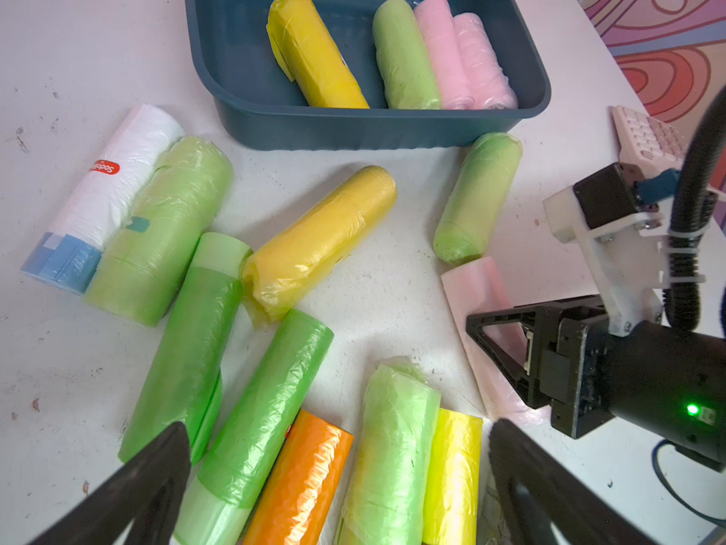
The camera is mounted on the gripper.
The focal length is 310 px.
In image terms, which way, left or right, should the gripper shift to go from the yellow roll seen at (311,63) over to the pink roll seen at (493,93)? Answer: right
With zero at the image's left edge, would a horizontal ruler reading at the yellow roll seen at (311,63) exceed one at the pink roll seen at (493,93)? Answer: no
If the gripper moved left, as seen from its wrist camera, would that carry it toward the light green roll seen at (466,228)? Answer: no
